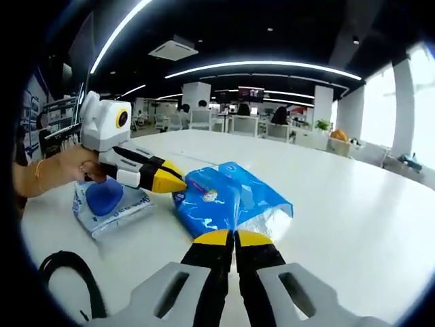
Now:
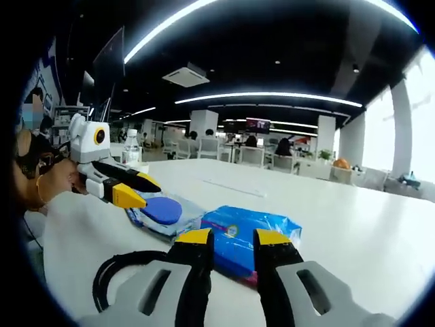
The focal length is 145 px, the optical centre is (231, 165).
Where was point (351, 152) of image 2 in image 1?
[349, 125]
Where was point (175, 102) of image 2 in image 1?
[165, 77]
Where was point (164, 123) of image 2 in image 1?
[156, 99]
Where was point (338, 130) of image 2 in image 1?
[336, 102]
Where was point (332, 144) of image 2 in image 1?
[330, 115]
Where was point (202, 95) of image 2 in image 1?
[192, 67]
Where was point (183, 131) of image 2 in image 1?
[175, 105]
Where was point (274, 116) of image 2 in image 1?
[269, 86]
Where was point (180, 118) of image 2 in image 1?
[172, 93]
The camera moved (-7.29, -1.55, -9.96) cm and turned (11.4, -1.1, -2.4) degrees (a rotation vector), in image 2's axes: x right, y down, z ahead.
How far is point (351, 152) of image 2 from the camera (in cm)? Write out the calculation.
In image 1: (349, 125)
Lens distortion: too large to triangulate
Estimated depth ~ 350.9 cm
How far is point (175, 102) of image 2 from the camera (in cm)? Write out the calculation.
In image 1: (165, 77)
Lens distortion: too large to triangulate
Estimated depth ~ 462.3 cm
